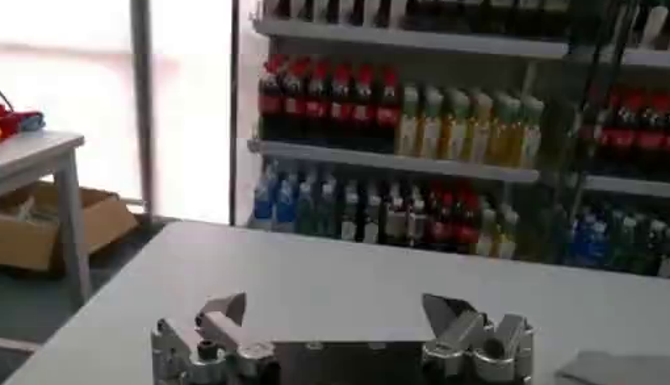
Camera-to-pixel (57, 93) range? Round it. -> 81 in
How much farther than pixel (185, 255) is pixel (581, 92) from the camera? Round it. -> 24 in
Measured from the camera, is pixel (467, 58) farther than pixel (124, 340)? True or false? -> true
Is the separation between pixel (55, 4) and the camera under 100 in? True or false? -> true
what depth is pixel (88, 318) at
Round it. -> 16 in
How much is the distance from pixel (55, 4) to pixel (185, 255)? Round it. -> 79 in
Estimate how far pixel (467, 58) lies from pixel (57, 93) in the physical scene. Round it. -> 75 in
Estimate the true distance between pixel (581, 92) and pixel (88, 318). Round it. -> 48 in
